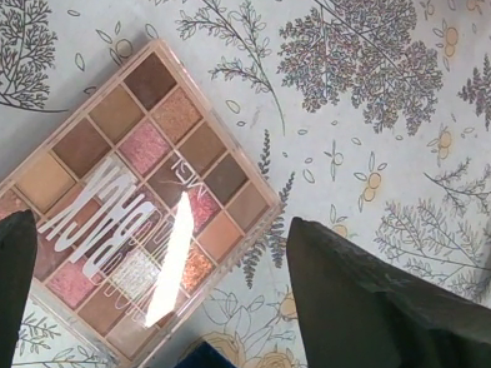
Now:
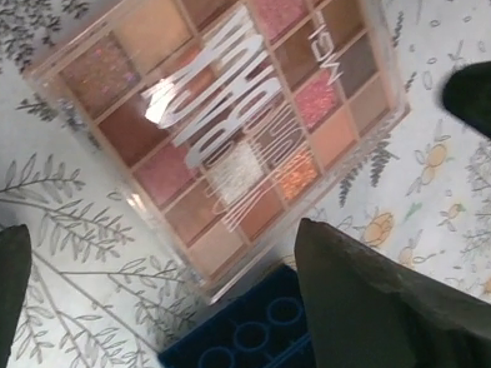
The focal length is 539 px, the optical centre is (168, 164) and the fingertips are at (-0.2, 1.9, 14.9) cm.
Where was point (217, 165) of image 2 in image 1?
[115, 271]
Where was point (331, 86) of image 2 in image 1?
[205, 198]
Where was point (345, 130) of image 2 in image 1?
[230, 229]
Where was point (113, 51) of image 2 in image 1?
[16, 202]
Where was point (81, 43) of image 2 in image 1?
out of view
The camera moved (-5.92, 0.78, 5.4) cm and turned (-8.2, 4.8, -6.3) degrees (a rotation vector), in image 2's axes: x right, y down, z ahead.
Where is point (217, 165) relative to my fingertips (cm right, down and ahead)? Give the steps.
In image 1: (115, 271)
Lens distortion: small
With the camera's turn undone = (115, 271) rotated by (8.2, -4.8, 6.3) degrees = (63, 185)
Parallax in x = 63 - 217 = -154 px
Pixels from centre = 63 - 168 = -105 px
Depth = (focal length · move right - pixels from centre · move ahead) / parallax = (539 · (-5.92) - (-105) · 5.4) / (-154) = (-3190.88 - (-567)) / (-154) = -2623.88 / (-154) = 17.0 cm
Right of the camera = (x - centre x) · depth / focal length = (217 - 168) · 17.0 / 539 = 1.5 cm
Down from the camera = (y - centre y) · depth / focal length = (165 - 164) · 17.0 / 539 = 0.0 cm
From the fingertips = (right, down, depth) - fingertips = (1.5, 0.0, 17.0) - (-0.2, 1.9, 14.9) = (1.7, -1.9, 2.1) cm
Is that point where the fingertips would close? no
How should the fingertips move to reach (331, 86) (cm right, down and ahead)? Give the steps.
In image 1: (205, 198)
Lens distortion: small
With the camera's turn undone = (205, 198) rotated by (8.2, -4.8, 6.3) degrees = (160, 122)
Parallax in x = 160 - 331 = -171 px
Pixels from centre = 160 - 168 = -8 px
Depth = (focal length · move right - pixels from centre · move ahead) / parallax = (539 · (-5.92) - (-8) · 5.4) / (-171) = (-3190.88 - (-43.2)) / (-171) = -3147.68 / (-171) = 18.4 cm
Right of the camera = (x - centre x) · depth / focal length = (331 - 168) · 18.4 / 539 = 5.6 cm
Down from the camera = (y - centre y) · depth / focal length = (86 - 164) · 18.4 / 539 = -2.7 cm
From the fingertips = (right, down, depth) - fingertips = (5.6, -2.7, 18.4) - (-0.2, 1.9, 14.9) = (5.8, -4.6, 3.5) cm
Is that point where the fingertips would close? no
